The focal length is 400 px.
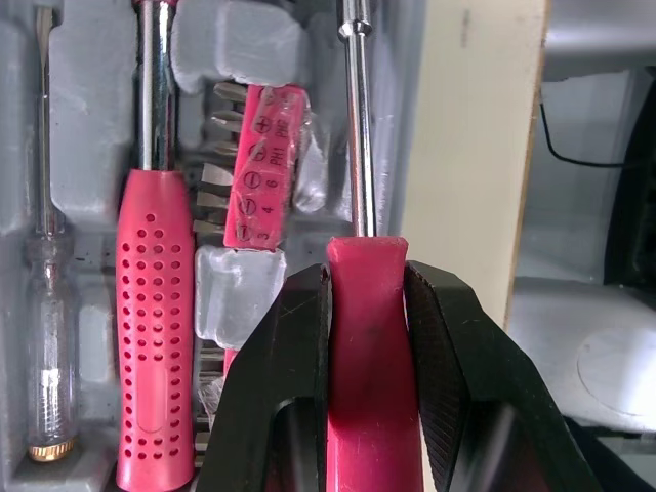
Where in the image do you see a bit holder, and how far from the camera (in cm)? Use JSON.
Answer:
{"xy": [264, 169], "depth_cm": 11.7}

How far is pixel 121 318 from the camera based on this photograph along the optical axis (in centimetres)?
12.1

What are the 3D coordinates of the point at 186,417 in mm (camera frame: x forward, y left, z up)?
(130, 45, -55)

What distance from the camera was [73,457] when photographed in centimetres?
12.9

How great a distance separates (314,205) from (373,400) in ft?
0.21

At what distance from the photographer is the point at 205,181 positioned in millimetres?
120

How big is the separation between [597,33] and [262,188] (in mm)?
277

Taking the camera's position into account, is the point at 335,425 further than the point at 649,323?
No

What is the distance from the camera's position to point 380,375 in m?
0.08

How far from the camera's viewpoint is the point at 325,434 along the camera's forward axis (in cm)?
6.6

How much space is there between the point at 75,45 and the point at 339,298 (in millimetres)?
99

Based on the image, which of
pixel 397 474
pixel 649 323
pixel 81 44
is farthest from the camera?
pixel 649 323

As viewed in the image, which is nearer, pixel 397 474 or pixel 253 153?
pixel 397 474

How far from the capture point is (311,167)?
0.12 metres

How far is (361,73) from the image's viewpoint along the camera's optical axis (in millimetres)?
112

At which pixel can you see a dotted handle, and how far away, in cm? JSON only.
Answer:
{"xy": [155, 328], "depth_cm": 12.2}

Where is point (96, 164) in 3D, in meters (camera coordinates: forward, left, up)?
(0.115, 0.065, 0.023)

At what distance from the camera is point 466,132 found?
0.15m

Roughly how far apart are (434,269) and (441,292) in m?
0.01
